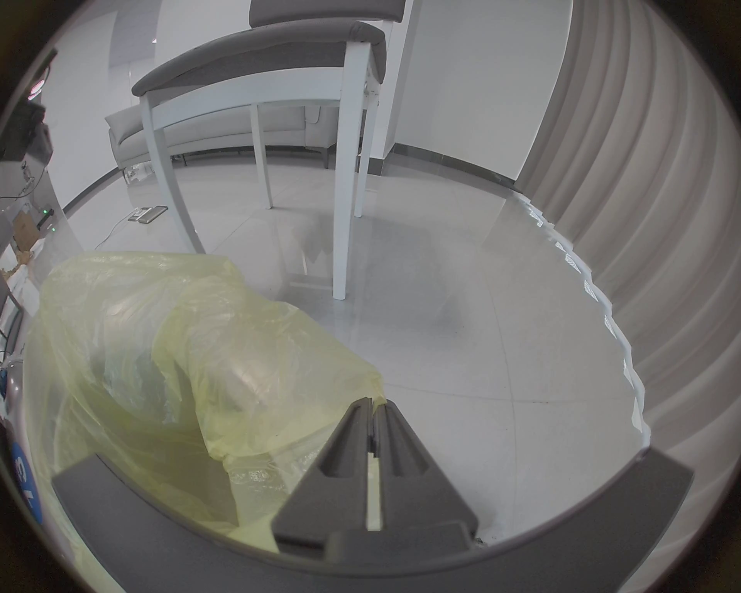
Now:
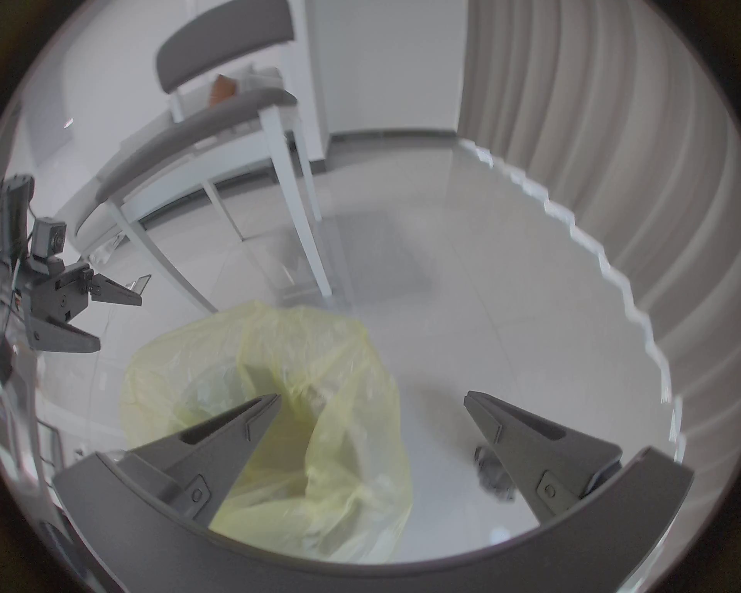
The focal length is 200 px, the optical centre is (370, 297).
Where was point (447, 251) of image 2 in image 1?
[483, 297]
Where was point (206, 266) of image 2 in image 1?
[223, 220]
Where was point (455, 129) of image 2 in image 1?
[514, 180]
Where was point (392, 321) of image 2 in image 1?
[404, 356]
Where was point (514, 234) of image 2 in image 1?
[552, 303]
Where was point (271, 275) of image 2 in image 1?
[285, 254]
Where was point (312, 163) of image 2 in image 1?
[371, 159]
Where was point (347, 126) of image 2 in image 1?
[412, 141]
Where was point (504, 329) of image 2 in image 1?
[522, 406]
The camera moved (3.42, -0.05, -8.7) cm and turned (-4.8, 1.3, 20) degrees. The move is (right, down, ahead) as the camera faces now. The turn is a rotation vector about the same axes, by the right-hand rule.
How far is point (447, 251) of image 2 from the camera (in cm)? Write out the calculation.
Same point in image 1: (483, 297)
Lens distortion: too large to triangulate
Depth by eye ≈ 59.1 cm
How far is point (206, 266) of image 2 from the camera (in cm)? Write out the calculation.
Same point in image 1: (223, 220)
Lens distortion: too large to triangulate
Depth by eye ≈ 64.1 cm
